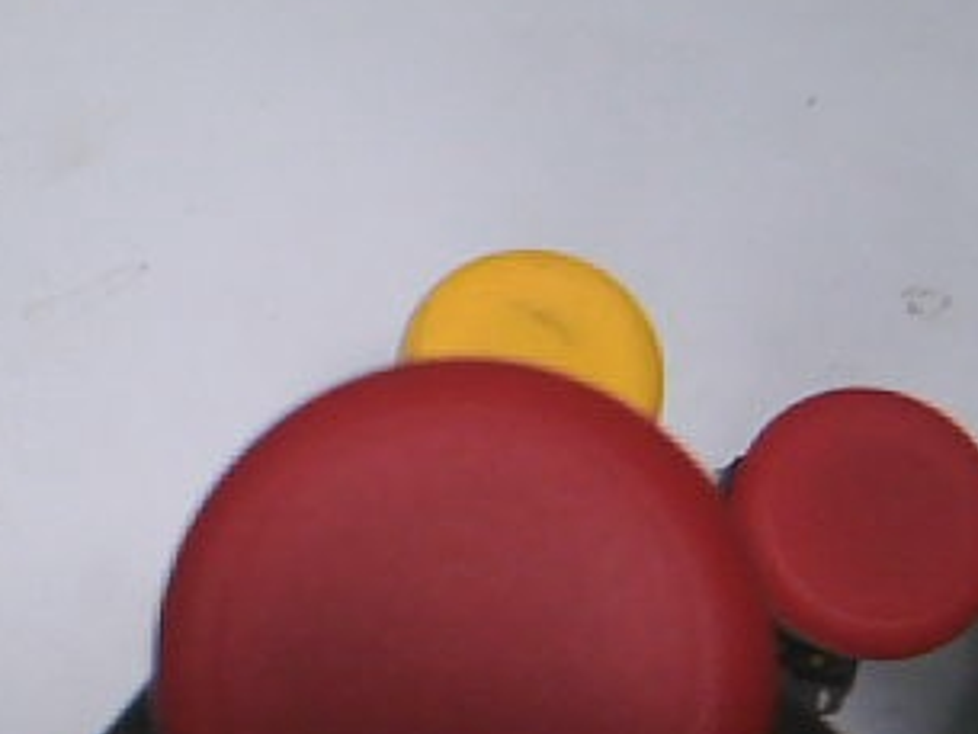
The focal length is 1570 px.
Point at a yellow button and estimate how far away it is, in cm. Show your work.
Position in the image: (549, 312)
Endpoints: (430, 294), (658, 346)
Span in pixels = √((658 - 430)² + (346 - 294)²) = 234 px
Real span ≈ 3.3 cm
Distance from the camera = focal length × real span / span in pixels = 1570 × 3.3 / 234 = 22.1 cm
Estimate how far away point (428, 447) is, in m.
0.100
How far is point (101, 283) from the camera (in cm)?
30.1
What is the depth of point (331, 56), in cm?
31.8
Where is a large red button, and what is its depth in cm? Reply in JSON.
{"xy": [472, 681], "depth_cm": 9.5}
